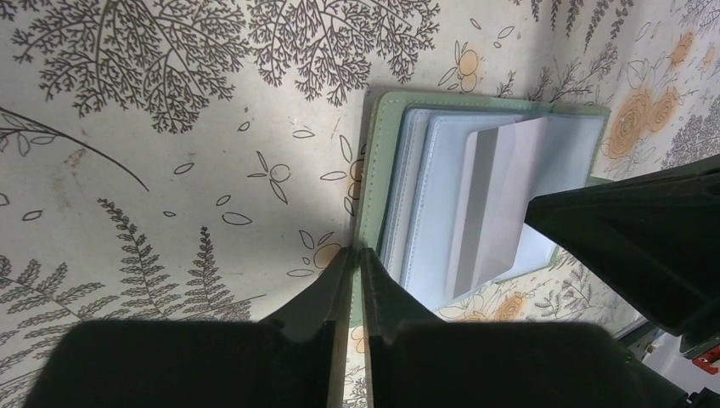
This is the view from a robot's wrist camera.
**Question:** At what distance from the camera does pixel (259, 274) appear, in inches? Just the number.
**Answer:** 5.3

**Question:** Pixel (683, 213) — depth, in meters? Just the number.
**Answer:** 0.141

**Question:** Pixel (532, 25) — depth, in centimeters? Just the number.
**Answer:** 15.4

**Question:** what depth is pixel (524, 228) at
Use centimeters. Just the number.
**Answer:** 19.8

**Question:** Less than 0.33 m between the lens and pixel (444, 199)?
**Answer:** yes

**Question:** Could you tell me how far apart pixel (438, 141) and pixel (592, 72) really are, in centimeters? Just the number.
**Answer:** 11.5

